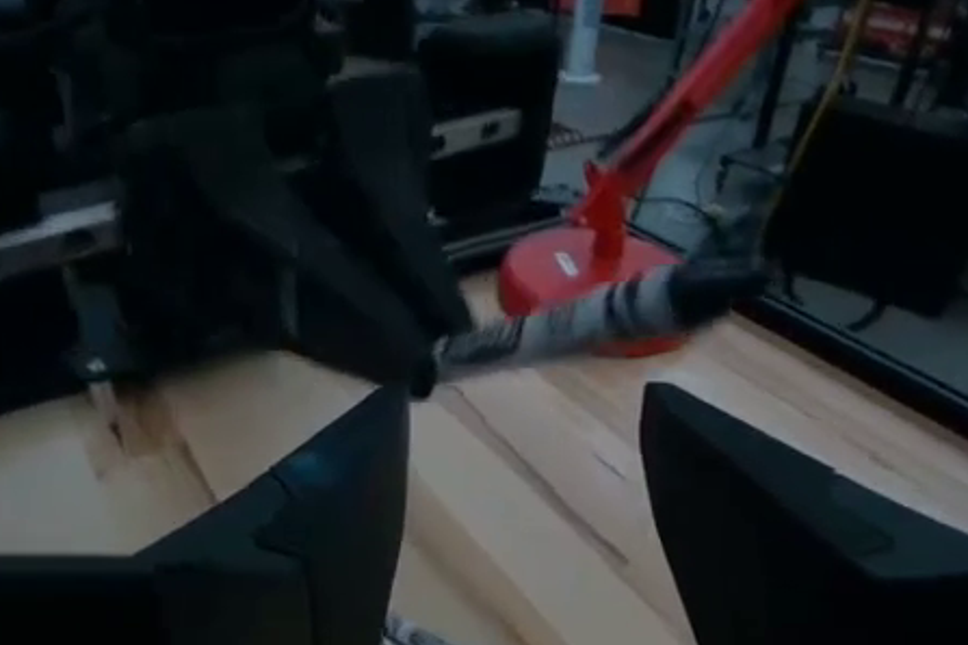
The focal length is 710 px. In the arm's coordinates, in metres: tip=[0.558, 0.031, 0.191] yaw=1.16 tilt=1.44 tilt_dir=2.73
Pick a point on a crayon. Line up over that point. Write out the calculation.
Crayon: at (594, 319)
Spot straight below the gripper: (528, 412)
Offset right in the image ≈ 0.006 m
Offset up in the image ≈ -0.006 m (measured in the arm's xy plane; from this camera angle, the point appears above the landing spot)
Image right, in the arm's axes = (cos(yaw), sin(yaw)) = (cos(1.16), sin(1.16)) = (0.399, 0.917)
Image up, in the arm's axes = (-sin(yaw), cos(yaw)) = (-0.917, 0.399)
Move = offset right * image right + offset up * image up = 0.006 * (0.399, 0.917) + (-0.006) * (-0.917, 0.399) = (0.008, 0.003) m
Goal = tip + move = (0.558, 0.031) + (0.008, 0.003) = (0.566, 0.034) m
Distance to move = sqrt(0.008^2 + 0.003^2) = 0.009 m
Lined up to begin with (within 0.02 m)? 0.009 < 0.02, so yes
